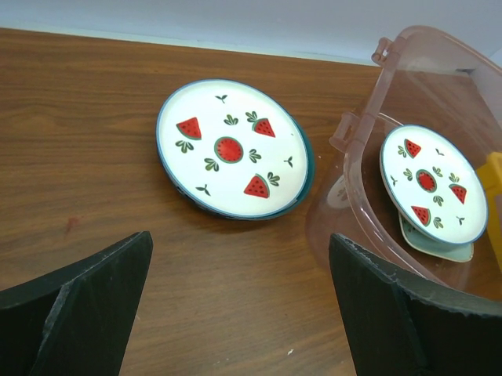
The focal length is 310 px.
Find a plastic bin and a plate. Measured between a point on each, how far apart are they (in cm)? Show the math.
Plastic bin: pixel (436, 84), depth ≈ 50.2 cm
Plate: pixel (433, 184), depth ≈ 48.4 cm
Gap in the image plane ≈ 16.8 cm
Depth gap = 50.2 - 48.4 = 1.8 cm
Total distance = √(gap in the image plane² + depth gap²) = √(16.8² + 1.8²) = 16.9 cm
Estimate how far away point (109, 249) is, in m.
0.117
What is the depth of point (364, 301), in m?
0.102
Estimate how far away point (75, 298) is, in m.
0.085
